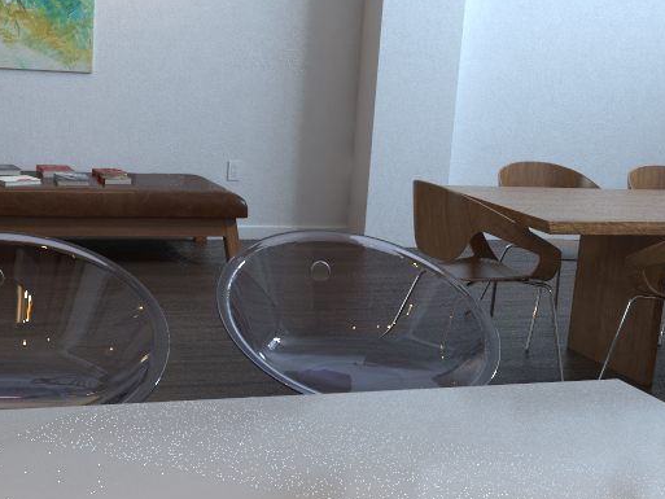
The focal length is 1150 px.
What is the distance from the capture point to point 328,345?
225cm

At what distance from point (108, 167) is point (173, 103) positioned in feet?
1.95

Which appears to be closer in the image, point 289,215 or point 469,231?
point 469,231

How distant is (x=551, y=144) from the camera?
8.57 meters

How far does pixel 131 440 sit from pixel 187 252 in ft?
18.9

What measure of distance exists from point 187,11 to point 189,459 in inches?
245

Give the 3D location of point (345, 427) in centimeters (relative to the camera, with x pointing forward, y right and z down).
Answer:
(161, 2, 25)

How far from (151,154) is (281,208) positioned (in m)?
0.99

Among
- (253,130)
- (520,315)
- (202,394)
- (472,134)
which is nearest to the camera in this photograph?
(202,394)

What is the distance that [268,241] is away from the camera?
2.22 meters

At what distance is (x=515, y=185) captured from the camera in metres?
5.90

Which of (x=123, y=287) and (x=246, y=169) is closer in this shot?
(x=123, y=287)

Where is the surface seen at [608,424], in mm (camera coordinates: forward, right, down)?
(1712, 410, 260)

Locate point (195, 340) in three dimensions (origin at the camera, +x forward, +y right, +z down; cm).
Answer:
(520, -62, 41)

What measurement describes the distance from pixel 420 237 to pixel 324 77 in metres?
3.16

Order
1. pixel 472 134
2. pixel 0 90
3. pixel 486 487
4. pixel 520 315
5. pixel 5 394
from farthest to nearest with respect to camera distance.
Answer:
pixel 472 134, pixel 0 90, pixel 520 315, pixel 5 394, pixel 486 487

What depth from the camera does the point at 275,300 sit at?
221 cm

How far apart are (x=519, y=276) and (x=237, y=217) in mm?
2414

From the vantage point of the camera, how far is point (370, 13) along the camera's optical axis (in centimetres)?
773

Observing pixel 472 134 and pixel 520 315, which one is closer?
pixel 520 315

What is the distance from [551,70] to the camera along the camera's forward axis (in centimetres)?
845

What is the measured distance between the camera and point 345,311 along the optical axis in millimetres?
2282

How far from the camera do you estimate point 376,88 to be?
7.64 m
